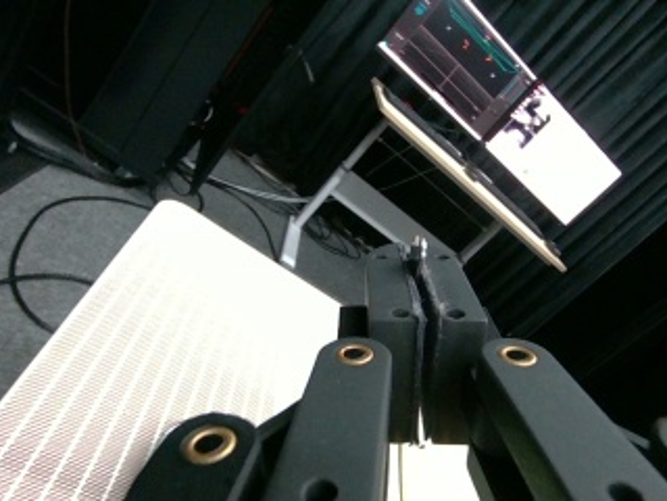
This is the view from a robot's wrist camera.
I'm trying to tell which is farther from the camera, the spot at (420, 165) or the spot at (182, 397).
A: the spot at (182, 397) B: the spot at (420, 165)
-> B: the spot at (420, 165)
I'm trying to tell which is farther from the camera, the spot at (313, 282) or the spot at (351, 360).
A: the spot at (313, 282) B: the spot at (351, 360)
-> A: the spot at (313, 282)
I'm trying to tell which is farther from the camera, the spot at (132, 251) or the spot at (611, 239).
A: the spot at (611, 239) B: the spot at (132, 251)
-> A: the spot at (611, 239)
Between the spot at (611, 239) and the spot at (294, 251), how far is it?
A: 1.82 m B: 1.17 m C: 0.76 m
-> A: 1.82 m
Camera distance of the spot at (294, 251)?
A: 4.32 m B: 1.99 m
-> B: 1.99 m
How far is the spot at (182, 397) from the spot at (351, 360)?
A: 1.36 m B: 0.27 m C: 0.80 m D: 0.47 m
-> B: 0.27 m
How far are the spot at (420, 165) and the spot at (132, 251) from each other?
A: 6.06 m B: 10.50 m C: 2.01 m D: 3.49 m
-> C: 2.01 m
